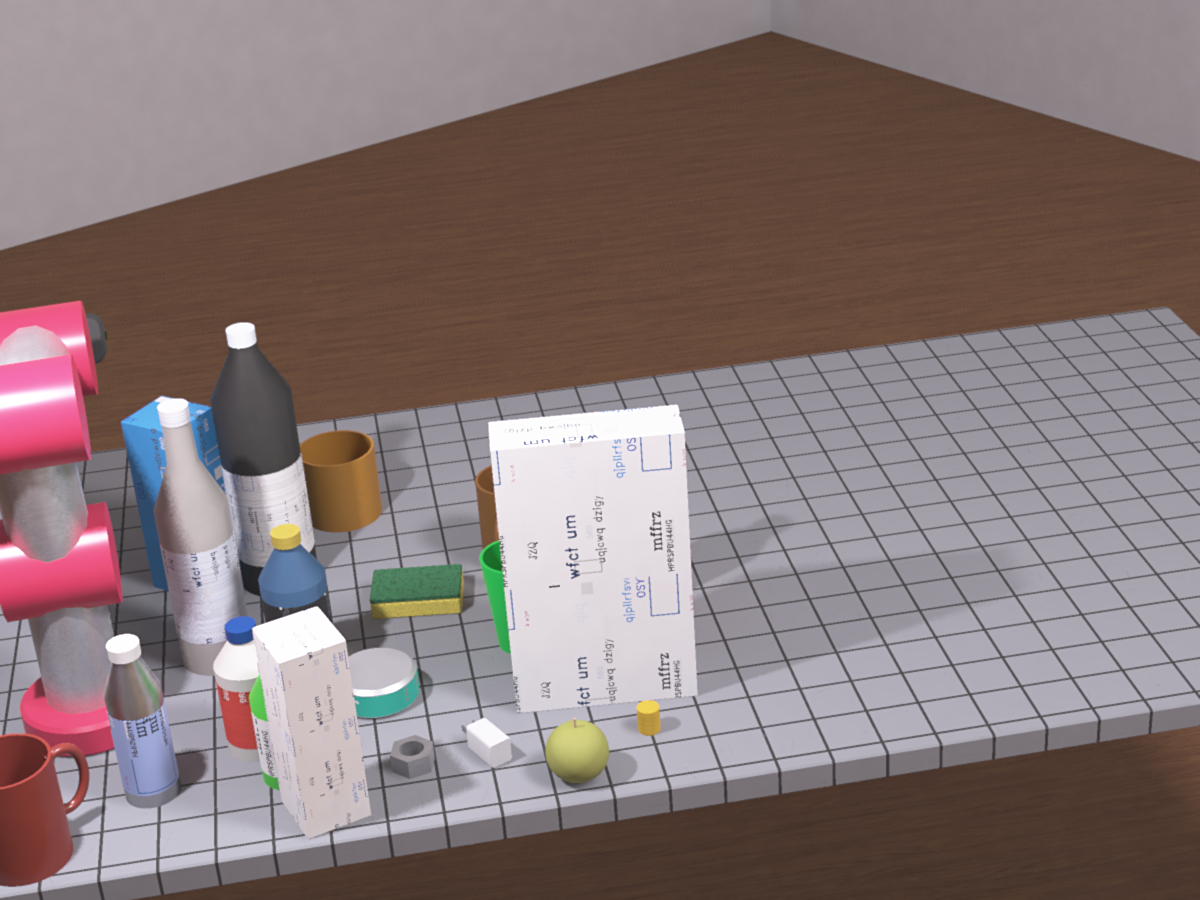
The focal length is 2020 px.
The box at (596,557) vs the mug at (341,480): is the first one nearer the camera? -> Yes.
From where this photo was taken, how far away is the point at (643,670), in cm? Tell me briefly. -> That's 202 cm.
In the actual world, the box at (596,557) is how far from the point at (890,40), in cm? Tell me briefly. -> Around 425 cm, point to point.
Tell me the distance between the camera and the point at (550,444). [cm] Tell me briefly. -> 189 cm, roughly.
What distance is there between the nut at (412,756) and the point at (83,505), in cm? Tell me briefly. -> Straight line: 40 cm.
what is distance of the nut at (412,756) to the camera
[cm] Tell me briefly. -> Roughly 195 cm.
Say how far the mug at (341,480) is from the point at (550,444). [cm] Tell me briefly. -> I'd say 52 cm.
